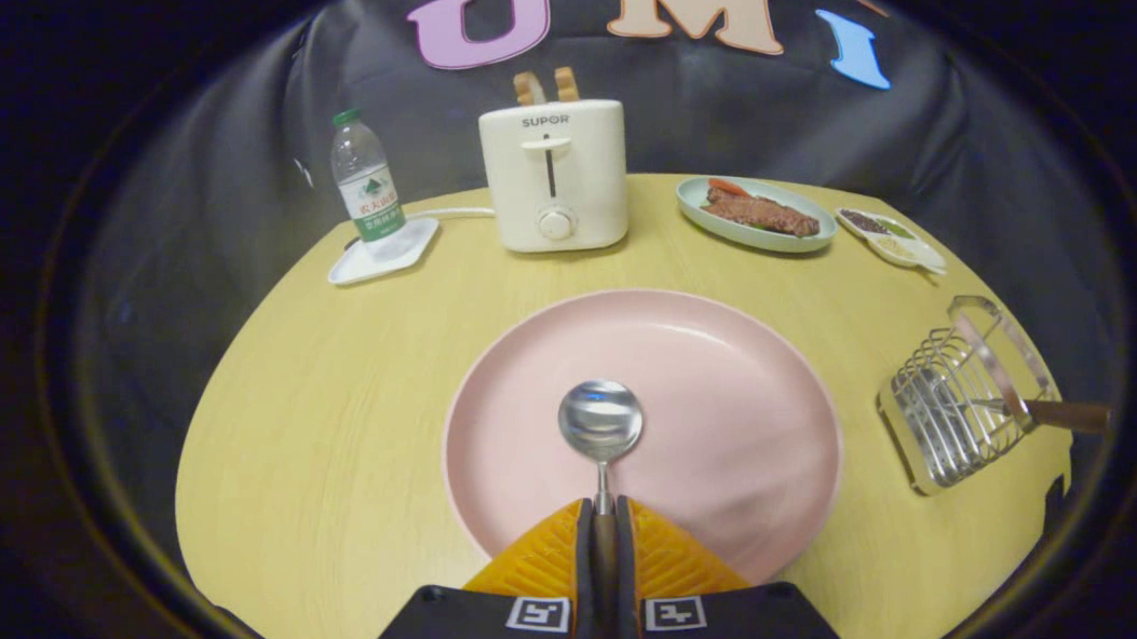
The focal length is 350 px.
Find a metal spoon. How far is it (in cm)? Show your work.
Position in the image: (600, 411)
Endpoints: (583, 454), (642, 427)
Apparent span = √((642 - 583)² + (454 - 427)²) = 65 px
True span ≈ 3.6 cm
Distance = focal length · true span / apparent span = 350 · 3.6 / 65 = 19.4 cm
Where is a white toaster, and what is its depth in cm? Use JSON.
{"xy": [553, 141], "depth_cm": 22.2}
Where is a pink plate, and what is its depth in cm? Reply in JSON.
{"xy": [730, 465], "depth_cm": 17.7}
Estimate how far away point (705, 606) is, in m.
0.062
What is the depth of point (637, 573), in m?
0.087
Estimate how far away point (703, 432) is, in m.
0.193
